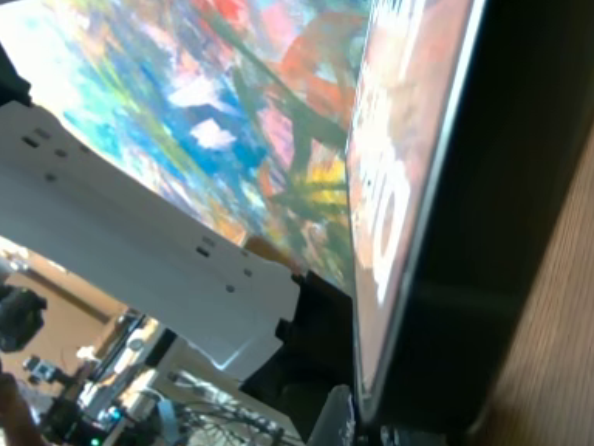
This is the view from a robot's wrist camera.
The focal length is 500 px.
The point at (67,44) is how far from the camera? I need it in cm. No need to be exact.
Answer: 133cm.
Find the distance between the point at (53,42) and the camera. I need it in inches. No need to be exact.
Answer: 53in.
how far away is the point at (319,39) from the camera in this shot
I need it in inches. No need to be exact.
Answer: 35in.
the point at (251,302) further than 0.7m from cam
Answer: Nope.
